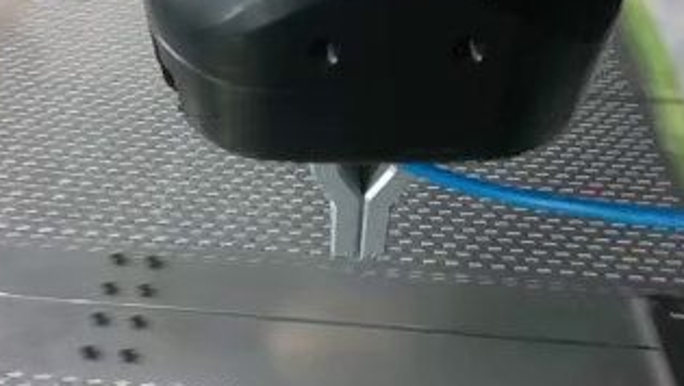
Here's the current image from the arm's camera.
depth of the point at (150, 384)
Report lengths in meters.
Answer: 0.481 m or so.
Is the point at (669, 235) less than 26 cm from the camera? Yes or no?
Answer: no
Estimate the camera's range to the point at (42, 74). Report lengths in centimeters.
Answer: The camera is 71.9 cm from the point at (42, 74).
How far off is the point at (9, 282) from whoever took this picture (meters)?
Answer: Maybe 0.531 m.
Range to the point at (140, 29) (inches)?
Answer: It's 31.1 in away.
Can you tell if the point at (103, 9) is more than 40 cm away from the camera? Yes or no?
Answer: yes
